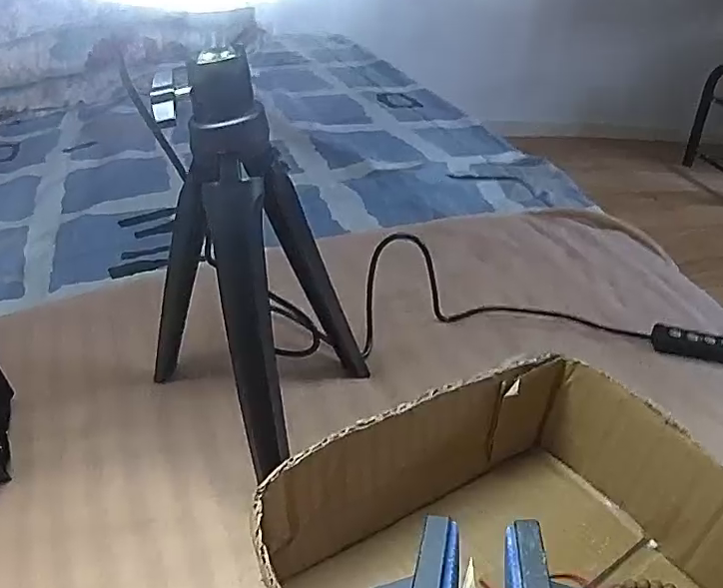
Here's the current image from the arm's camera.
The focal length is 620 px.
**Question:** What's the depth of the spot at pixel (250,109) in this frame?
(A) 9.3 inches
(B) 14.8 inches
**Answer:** (A)

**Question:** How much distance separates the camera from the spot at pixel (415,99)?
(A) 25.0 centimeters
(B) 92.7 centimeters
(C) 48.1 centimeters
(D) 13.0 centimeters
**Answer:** (B)

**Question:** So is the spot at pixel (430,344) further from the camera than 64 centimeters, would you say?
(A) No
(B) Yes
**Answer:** (A)

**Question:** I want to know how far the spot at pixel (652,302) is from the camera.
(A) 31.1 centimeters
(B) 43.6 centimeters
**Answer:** (B)

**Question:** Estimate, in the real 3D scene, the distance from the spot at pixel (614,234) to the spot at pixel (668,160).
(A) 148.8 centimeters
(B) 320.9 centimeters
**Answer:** (A)

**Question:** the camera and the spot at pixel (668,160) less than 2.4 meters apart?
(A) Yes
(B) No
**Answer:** (A)

